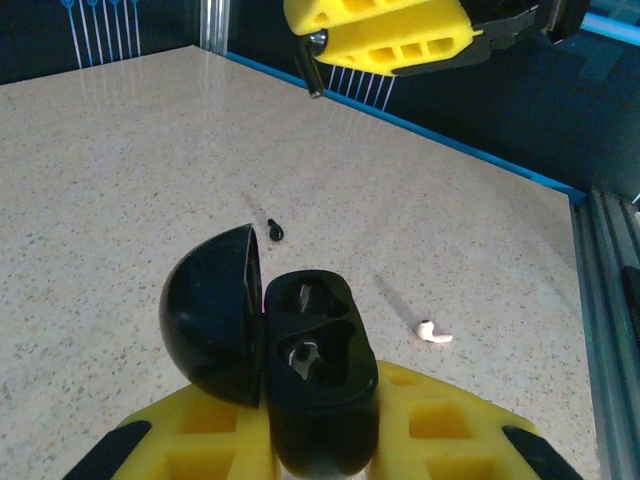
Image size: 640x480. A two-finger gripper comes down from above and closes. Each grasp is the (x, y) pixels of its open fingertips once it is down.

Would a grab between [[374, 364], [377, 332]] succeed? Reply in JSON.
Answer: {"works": false, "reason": "misses"}

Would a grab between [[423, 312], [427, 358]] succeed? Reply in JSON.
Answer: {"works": true}

